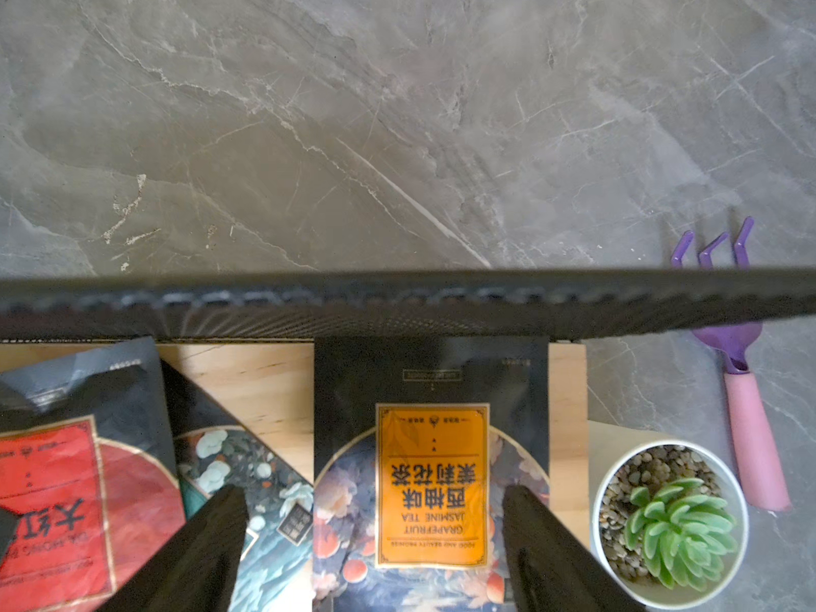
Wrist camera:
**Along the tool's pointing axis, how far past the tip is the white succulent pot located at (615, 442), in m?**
0.097 m

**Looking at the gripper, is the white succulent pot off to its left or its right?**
Right

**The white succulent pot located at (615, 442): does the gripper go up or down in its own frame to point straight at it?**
Down

